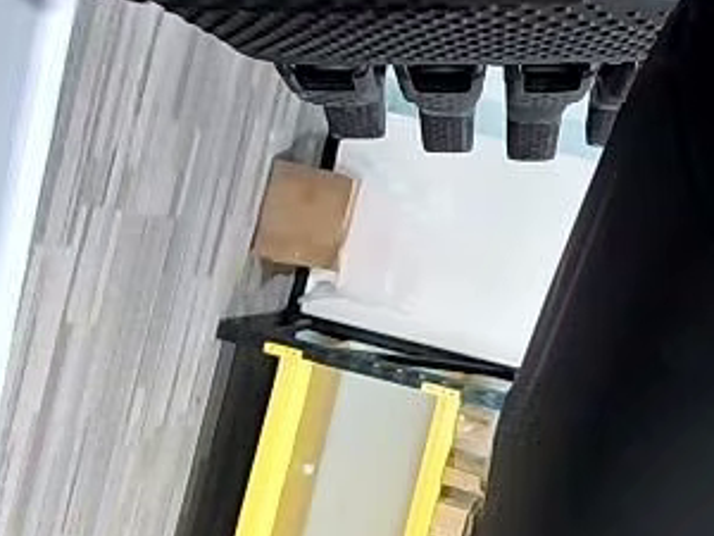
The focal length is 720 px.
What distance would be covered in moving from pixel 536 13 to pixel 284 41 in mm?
38

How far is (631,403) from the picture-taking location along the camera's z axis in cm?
5.9

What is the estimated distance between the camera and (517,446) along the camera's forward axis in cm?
7.4

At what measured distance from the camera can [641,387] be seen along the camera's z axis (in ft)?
0.191

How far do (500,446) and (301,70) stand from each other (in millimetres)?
71

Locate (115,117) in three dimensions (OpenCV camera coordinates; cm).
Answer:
(-36.0, -23.1, 118.1)

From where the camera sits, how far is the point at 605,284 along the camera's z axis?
6.0 centimetres

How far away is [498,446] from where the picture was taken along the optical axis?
0.080m

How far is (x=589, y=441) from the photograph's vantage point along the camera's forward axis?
6.4cm

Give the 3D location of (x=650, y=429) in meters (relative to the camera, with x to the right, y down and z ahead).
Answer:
(0.025, 0.014, 0.059)

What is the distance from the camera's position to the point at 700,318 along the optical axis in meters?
0.053

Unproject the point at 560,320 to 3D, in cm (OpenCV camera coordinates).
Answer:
(1.9, 0.5, 6.8)

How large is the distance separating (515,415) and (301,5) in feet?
0.165

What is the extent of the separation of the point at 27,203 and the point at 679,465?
0.304 metres

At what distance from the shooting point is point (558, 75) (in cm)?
12.7

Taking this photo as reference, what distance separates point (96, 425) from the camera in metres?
1.411
